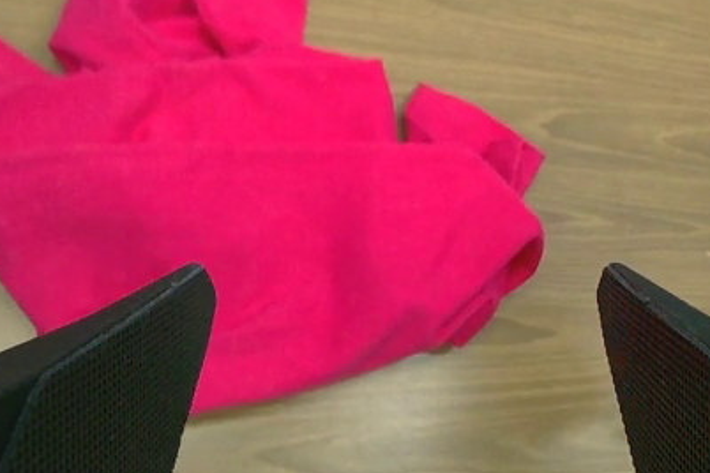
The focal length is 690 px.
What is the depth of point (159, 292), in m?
0.126
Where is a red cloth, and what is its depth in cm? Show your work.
Location: (219, 143)
Edges: (31, 320), (382, 70)
Apparent size = sqrt((382 - 31)^2 + (320 - 70)^2) = 431 px
Actual size: about 22.8 cm
Depth = focal length * actual size / apparent size = 690 * 22.8 / 431 = 36.5 cm
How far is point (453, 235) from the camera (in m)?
0.382
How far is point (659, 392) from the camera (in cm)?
11.3
